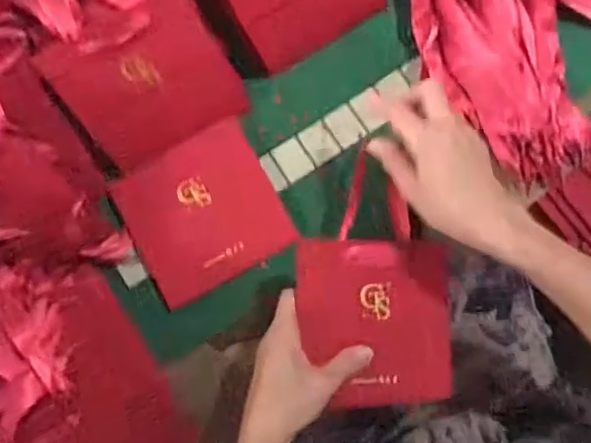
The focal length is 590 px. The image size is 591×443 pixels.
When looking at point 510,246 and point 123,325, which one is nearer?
point 510,246

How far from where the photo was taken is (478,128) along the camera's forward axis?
21.97 inches

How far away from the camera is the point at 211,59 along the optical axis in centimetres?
56.0

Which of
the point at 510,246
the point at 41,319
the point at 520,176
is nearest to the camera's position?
the point at 510,246

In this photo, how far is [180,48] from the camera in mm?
551

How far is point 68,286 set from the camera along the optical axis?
0.577 metres

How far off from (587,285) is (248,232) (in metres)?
0.306

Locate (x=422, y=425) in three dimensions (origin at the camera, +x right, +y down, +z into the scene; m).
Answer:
(0.128, 0.206, 0.586)

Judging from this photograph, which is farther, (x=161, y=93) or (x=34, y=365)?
(x=161, y=93)

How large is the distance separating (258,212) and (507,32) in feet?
0.967

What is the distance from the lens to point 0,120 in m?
0.500

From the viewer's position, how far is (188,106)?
567mm

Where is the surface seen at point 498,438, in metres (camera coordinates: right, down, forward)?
(0.205, 0.219, 0.579)

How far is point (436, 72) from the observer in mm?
572

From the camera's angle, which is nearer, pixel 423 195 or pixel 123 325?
pixel 423 195

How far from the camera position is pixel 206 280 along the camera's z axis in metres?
0.579

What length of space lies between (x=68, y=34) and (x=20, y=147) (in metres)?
0.103

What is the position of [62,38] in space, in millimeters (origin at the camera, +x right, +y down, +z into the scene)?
(-194, -153, 520)

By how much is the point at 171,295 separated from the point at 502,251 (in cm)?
31.1

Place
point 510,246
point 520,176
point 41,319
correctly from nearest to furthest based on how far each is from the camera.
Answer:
point 510,246 → point 41,319 → point 520,176

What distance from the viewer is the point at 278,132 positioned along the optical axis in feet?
1.942

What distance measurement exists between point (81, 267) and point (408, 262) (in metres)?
0.309

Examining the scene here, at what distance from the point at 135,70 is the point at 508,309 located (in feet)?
1.447
